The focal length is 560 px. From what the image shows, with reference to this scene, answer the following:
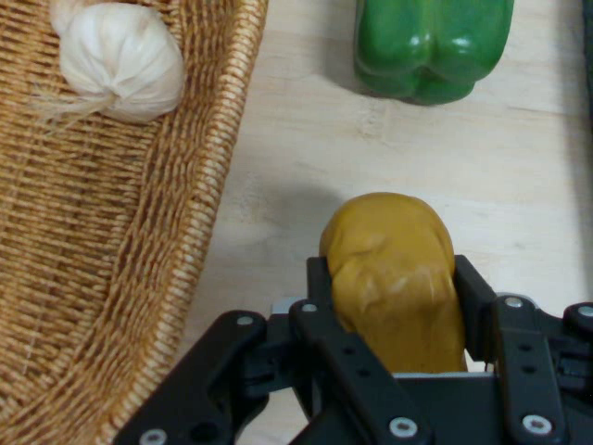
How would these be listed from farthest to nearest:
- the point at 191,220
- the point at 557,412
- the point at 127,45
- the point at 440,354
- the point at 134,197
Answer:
the point at 134,197
the point at 127,45
the point at 191,220
the point at 440,354
the point at 557,412

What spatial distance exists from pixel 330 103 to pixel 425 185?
0.198ft

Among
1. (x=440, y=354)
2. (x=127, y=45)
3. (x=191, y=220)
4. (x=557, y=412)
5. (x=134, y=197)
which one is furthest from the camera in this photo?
(x=134, y=197)

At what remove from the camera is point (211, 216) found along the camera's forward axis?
18.3cm

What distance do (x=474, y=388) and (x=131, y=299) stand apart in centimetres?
16.3

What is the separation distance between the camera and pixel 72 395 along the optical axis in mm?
232

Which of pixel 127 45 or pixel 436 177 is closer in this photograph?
pixel 127 45

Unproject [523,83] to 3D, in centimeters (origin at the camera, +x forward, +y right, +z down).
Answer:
(27.5, 11.0, -6.7)

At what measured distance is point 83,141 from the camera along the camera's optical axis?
0.839 feet

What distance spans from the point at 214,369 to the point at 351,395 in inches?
1.31

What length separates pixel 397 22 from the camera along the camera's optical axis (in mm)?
217

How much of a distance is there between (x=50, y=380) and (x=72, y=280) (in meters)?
0.042

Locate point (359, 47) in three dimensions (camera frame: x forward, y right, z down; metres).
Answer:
(0.230, 0.026, -0.071)

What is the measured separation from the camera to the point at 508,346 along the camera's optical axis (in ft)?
0.386

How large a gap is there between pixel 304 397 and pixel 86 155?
0.546 feet

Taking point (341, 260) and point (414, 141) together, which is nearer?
point (341, 260)

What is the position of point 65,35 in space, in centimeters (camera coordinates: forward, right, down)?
(22.2, -9.1, -7.3)

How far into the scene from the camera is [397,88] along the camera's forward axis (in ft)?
0.831

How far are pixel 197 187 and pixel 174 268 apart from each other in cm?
2.7

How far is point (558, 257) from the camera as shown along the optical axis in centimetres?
25.9

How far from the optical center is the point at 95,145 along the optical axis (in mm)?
257

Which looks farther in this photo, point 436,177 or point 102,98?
point 436,177

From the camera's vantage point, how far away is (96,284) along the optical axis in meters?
0.244
